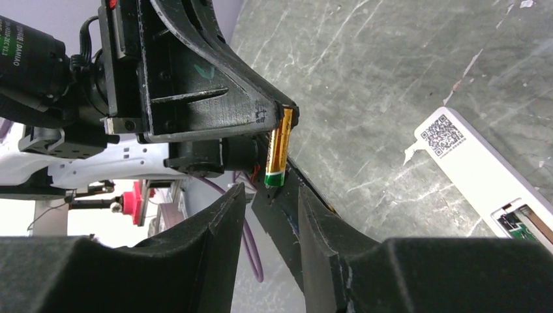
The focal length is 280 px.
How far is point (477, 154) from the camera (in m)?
0.21
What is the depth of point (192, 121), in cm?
16.6
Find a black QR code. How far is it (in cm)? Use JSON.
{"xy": [442, 135], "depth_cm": 23.1}
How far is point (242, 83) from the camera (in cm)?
14.5
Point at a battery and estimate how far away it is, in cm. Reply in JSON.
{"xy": [277, 151], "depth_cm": 14.5}
